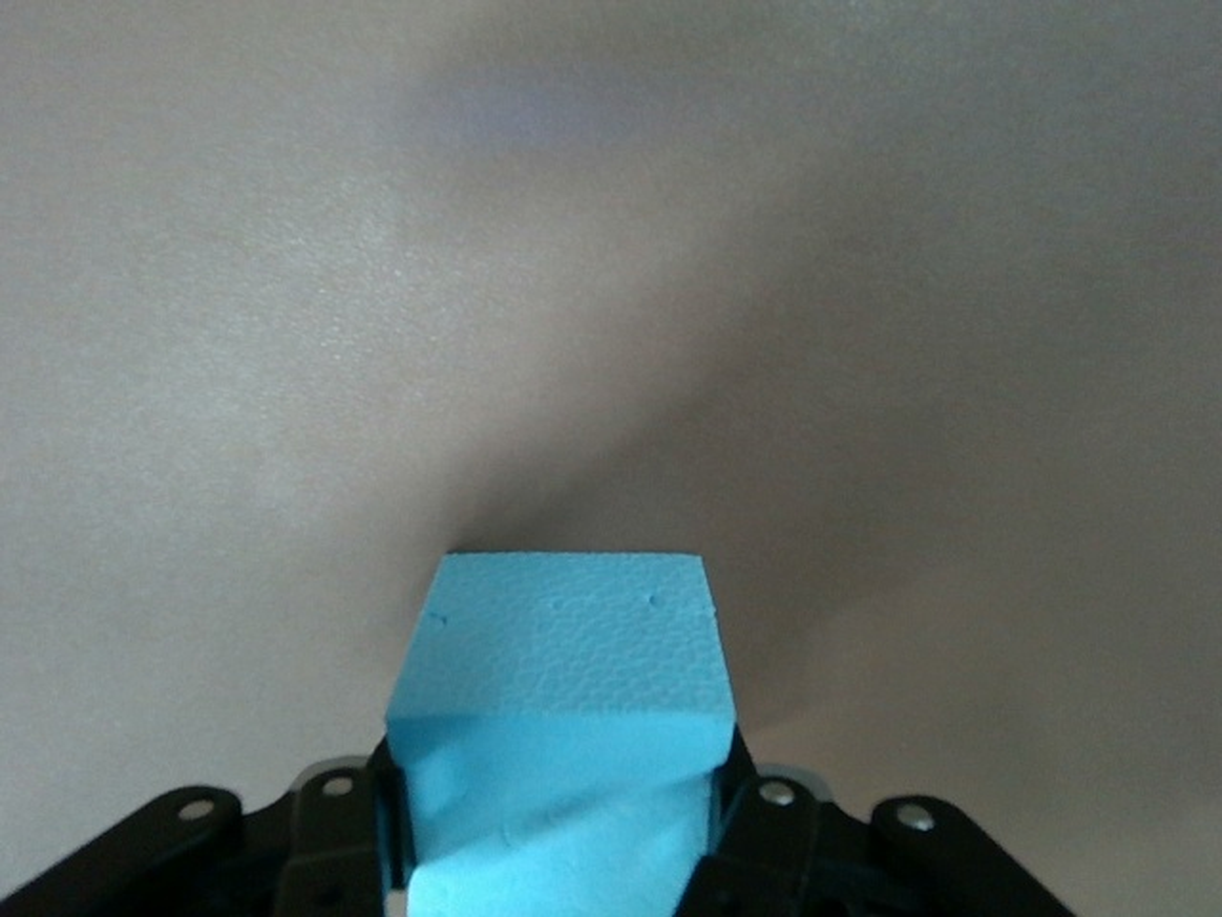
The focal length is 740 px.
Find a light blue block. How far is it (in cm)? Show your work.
Location: (562, 711)
Edge pixels: (388, 735), (730, 735)
Apparent size = 730 − 388 = 342 px
Physical size ≈ 5.6 cm
Depth = focal length × physical size ÷ apparent size = 740 × 5.6 ÷ 342 = 12.1 cm
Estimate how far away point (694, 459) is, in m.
0.165
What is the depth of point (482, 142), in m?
0.143
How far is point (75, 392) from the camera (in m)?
0.156
